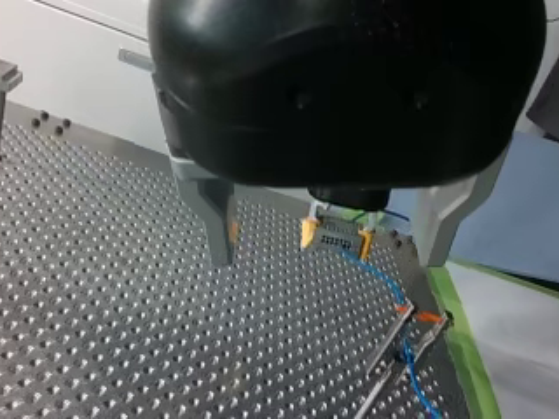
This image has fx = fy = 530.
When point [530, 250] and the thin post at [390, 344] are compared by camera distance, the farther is point [530, 250].
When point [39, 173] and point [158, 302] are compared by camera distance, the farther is point [39, 173].
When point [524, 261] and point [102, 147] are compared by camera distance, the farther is point [524, 261].
